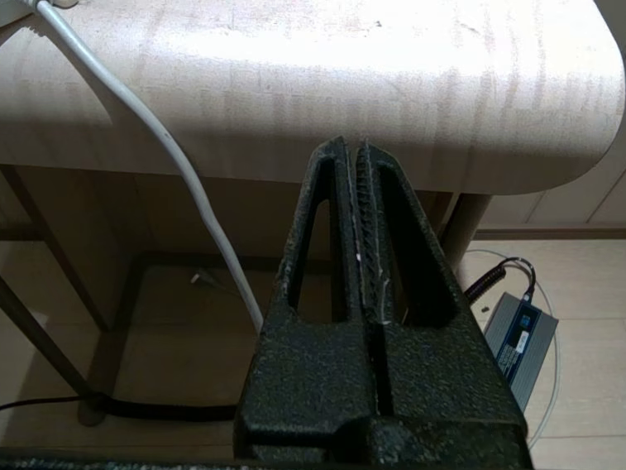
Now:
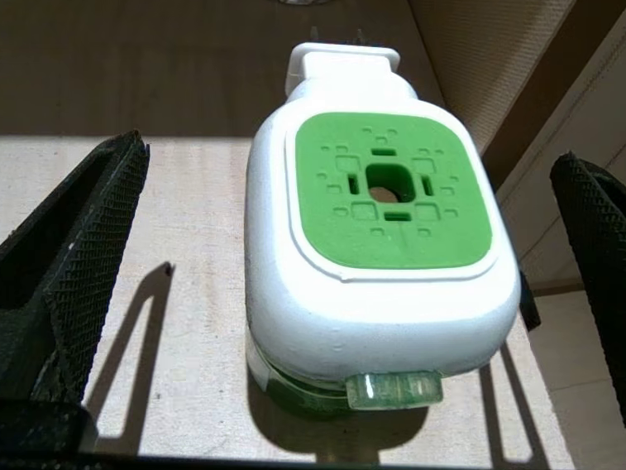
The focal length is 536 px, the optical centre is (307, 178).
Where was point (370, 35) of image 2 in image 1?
out of view
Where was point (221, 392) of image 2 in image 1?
out of view
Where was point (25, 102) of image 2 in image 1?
out of view
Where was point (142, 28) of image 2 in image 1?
out of view
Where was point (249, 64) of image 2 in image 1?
out of view
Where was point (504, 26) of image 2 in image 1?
out of view
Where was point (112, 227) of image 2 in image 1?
on the gripper
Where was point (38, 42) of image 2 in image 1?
out of view
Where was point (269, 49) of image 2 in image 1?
out of view
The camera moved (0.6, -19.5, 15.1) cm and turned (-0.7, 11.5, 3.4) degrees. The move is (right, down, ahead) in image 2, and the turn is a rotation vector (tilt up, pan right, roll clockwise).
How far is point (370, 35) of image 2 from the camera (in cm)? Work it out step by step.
In image 1: out of view, so can't triangulate
Depth ≈ 25.9 cm
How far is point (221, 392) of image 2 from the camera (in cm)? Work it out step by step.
In image 1: out of view, so can't triangulate
Depth ≈ 14.8 cm
